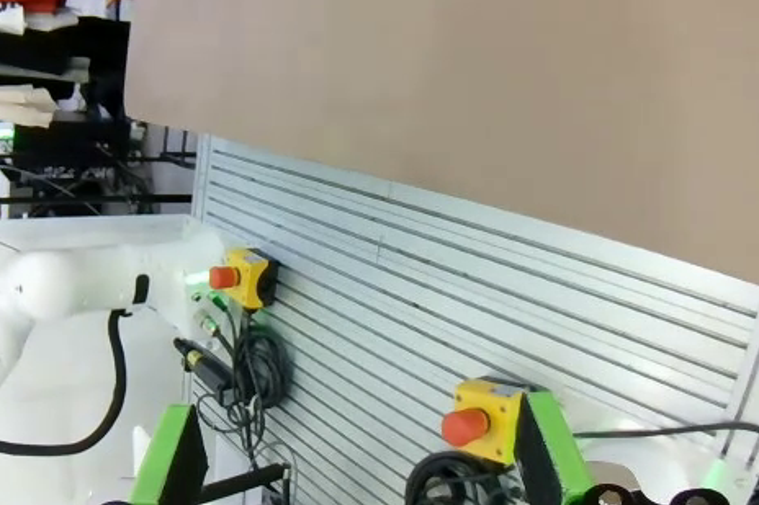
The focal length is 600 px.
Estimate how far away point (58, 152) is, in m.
2.839
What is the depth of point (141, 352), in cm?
216.4
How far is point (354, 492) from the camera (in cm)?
85.9
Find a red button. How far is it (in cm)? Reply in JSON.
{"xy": [465, 425], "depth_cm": 58.5}
